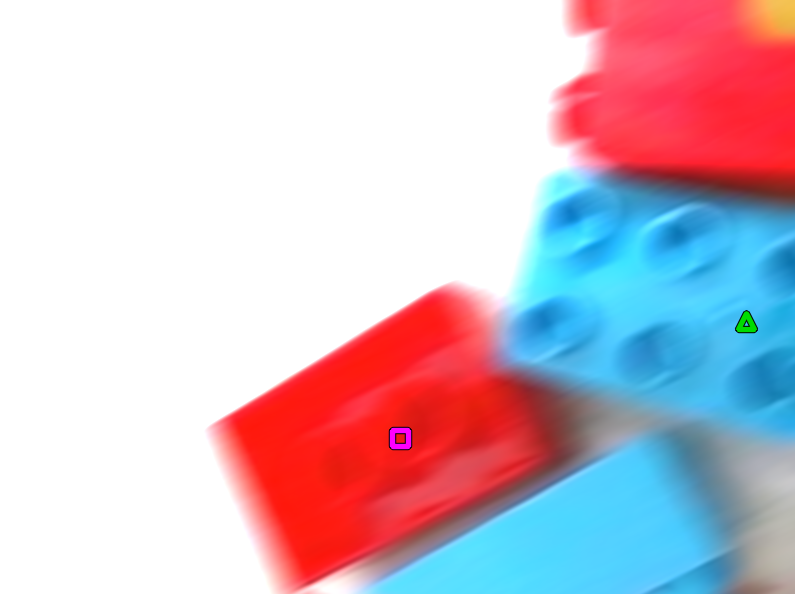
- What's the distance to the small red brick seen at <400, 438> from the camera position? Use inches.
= 7.2
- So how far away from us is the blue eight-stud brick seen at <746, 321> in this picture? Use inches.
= 6.3
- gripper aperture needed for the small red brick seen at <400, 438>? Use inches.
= 1.3
